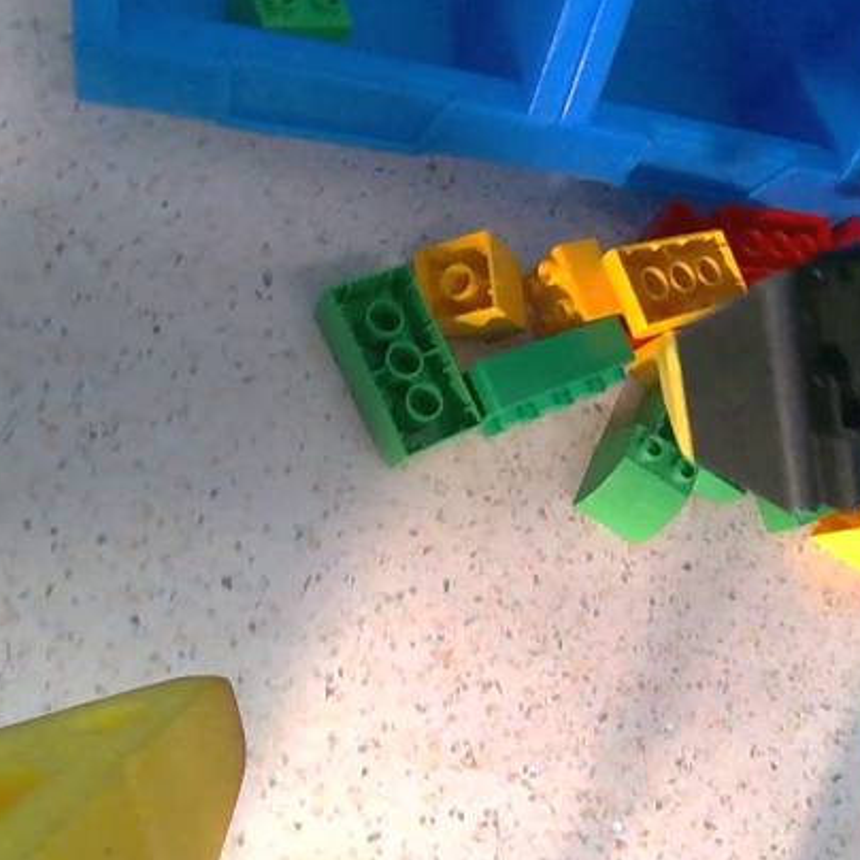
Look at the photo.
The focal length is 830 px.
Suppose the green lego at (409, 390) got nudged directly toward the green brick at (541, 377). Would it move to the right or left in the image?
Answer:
right
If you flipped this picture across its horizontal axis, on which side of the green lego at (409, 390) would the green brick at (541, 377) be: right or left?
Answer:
right
